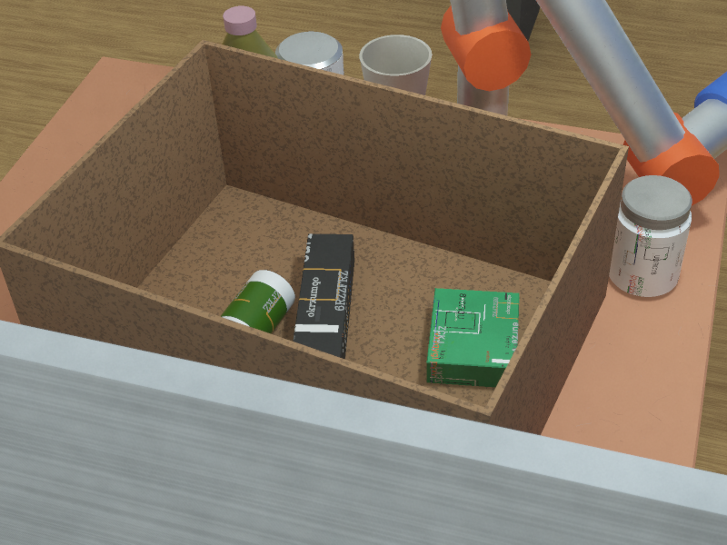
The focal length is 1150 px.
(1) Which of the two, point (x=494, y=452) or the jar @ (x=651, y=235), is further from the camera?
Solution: The jar @ (x=651, y=235) is further.
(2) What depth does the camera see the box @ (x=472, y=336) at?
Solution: Looks like 0.97 m.
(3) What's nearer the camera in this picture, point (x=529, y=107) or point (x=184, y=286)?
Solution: Looks like point (x=184, y=286).
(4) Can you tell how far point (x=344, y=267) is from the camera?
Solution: 1.02 m.
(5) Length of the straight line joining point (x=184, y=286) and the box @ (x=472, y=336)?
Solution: Best guess: 0.28 m.
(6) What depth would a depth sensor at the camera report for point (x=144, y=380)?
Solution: Looks like 0.53 m.
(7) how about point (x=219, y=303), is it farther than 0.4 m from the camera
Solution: Yep
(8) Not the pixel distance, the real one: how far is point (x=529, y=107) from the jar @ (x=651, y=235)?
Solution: 1.47 m
